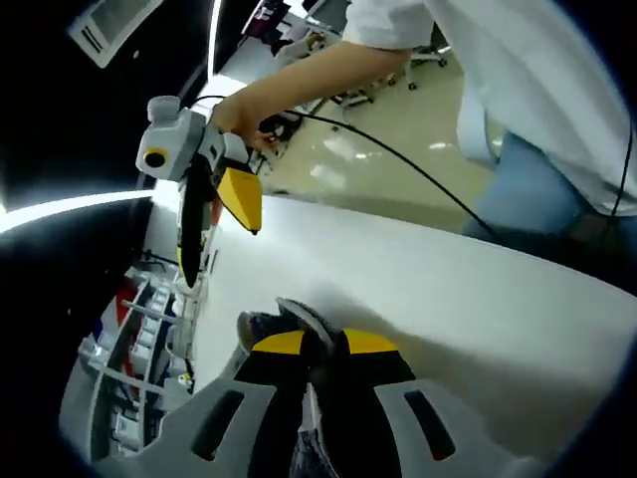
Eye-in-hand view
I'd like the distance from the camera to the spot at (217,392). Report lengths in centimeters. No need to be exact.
5 centimeters
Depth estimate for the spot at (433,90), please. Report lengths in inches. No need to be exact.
43 inches
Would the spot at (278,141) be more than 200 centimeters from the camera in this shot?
yes
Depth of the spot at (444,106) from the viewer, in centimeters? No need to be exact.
99 centimeters
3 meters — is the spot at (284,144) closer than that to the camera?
no
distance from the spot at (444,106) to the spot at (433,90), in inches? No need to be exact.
9 inches
